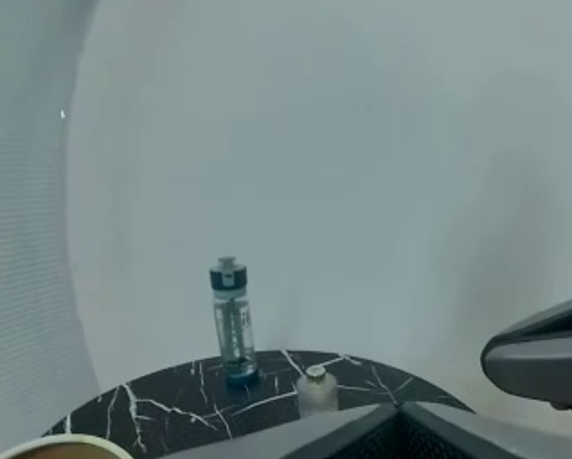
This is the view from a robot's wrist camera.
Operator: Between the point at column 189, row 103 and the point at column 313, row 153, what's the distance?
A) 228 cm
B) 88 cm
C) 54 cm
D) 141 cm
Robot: C
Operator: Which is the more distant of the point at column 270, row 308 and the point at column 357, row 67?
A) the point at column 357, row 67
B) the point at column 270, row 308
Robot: B
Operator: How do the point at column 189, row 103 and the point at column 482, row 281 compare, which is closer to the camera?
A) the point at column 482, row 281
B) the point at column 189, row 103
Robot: A
